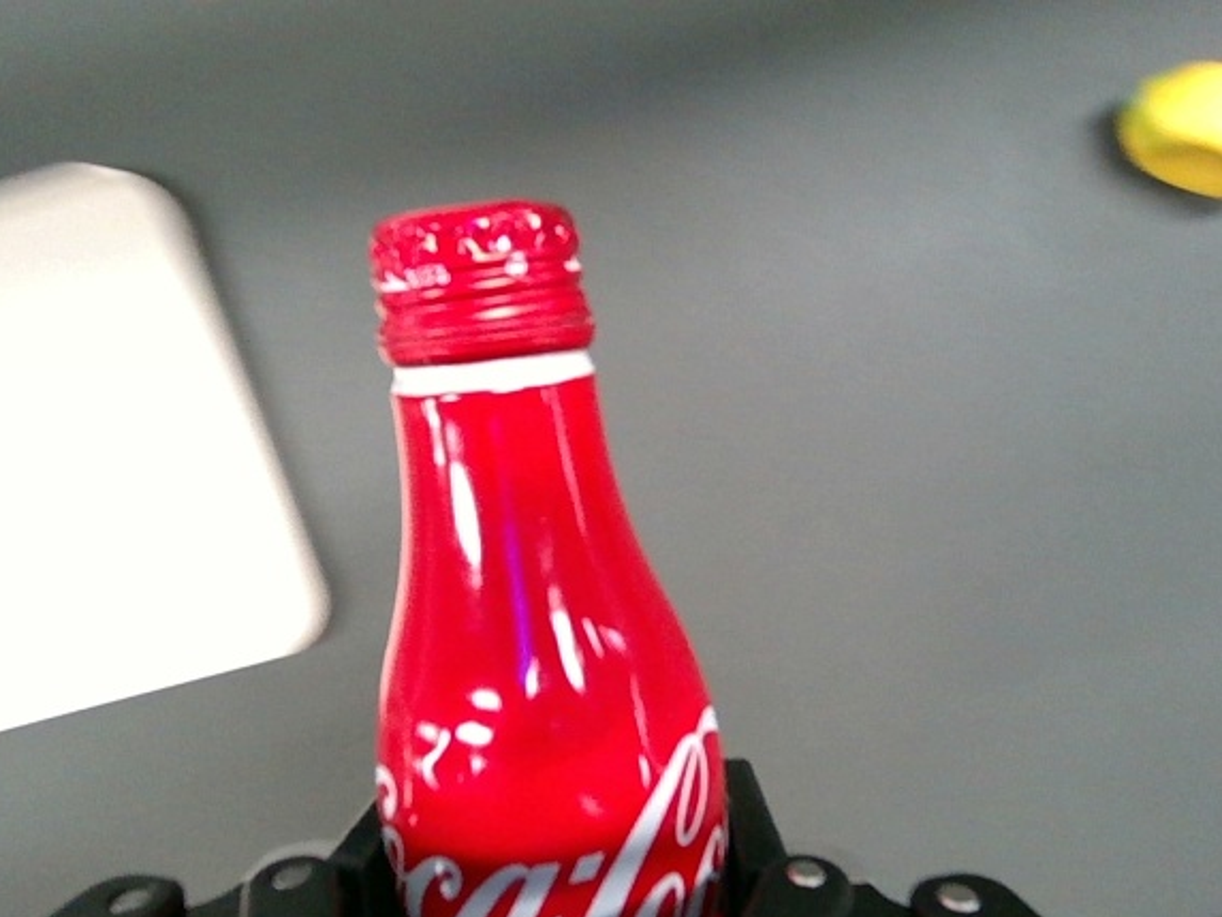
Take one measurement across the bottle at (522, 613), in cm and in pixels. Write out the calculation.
Real size ~ 3.7 cm
Edge pixels: (397, 614), (674, 612)
Size in pixels = sqrt((674 - 397)**2 + (614 - 612)**2) = 277 px
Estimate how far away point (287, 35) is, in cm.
41.0
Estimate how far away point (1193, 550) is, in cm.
46.9
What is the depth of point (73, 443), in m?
0.450
